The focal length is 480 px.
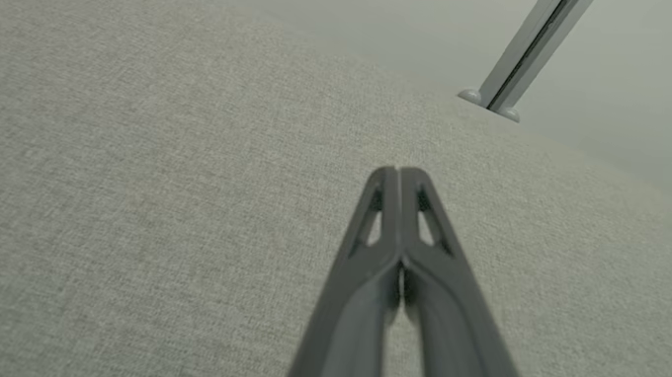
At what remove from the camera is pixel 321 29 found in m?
0.725

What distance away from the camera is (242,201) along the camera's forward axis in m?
0.231

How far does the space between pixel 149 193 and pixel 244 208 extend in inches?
1.54

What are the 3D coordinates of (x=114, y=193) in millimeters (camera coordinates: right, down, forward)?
(-89, 2, 211)

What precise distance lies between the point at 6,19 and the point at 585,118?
0.746 metres

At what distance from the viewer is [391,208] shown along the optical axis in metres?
0.090

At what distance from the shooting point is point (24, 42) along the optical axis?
0.261m

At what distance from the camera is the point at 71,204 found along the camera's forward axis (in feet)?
0.664

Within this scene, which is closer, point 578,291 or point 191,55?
point 578,291

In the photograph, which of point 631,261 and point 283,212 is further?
point 631,261

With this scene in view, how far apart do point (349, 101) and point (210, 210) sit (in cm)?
14.4

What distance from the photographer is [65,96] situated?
24.2 centimetres

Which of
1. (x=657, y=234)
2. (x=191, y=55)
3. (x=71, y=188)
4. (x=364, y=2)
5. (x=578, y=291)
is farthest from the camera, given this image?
(x=364, y=2)

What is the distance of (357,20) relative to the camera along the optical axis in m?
0.703

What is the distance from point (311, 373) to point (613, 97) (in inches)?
31.35

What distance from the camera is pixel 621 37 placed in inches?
25.42

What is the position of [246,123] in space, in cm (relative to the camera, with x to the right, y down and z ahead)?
(-4.8, -3.5, 27.1)

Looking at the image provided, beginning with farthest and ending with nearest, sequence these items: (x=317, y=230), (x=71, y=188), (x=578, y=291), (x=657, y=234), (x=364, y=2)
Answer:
(x=364, y=2) > (x=657, y=234) > (x=578, y=291) > (x=317, y=230) > (x=71, y=188)

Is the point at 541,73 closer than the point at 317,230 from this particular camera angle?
No

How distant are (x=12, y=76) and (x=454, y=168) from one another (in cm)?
24.1

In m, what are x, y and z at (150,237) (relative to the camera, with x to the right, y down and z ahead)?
(-0.072, 0.019, 0.203)

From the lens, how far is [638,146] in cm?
75.3

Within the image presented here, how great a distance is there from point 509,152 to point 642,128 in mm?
523
